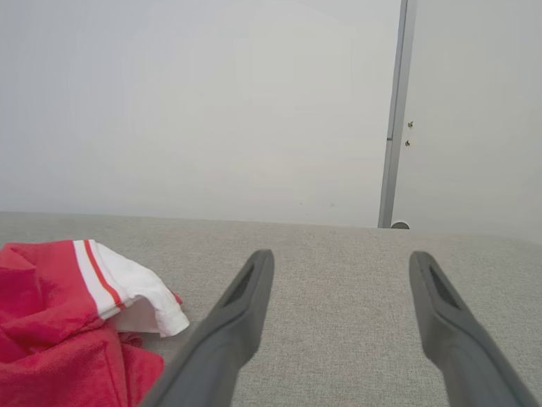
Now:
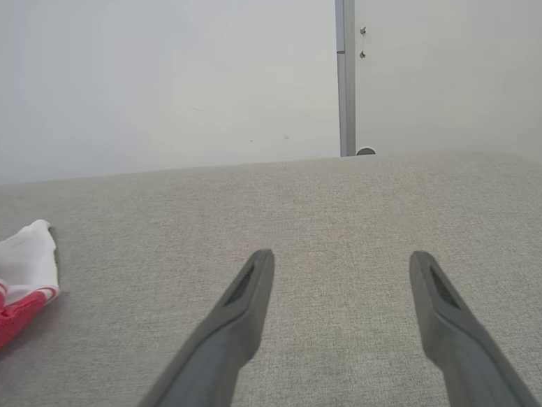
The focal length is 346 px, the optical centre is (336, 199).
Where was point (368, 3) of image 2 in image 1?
[415, 101]
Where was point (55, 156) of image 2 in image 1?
[128, 195]
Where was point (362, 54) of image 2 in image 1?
[407, 142]
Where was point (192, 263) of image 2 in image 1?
hidden
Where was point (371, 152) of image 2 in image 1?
[406, 226]
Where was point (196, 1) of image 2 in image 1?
[276, 86]
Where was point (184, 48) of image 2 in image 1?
[258, 121]
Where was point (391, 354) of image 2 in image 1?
[426, 402]
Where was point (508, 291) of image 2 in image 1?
[529, 364]
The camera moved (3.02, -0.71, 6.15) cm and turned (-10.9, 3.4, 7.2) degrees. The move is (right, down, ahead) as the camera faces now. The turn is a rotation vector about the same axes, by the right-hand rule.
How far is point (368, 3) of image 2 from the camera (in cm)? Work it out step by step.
In image 1: (415, 101)
Lens distortion: small
Corrected for the turn = (415, 101) rotated by (10.9, -3.4, -7.2) degrees = (381, 18)
Parallax in y = 18 - 3 = 15 px
Pixels from centre = 18 - 199 = -181 px
Depth = (focal length * move down - pixels from centre * move ahead) / parallax = (346 * (-0.71) - (-181) * 6.15) / 15 = (-245.66 - (-1113.15)) / 15 = 867.49 / 15 = 57.8 cm
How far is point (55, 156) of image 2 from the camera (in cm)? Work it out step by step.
In image 1: (128, 195)
Lens distortion: too large to triangulate
Estimated depth ~ 60.6 cm
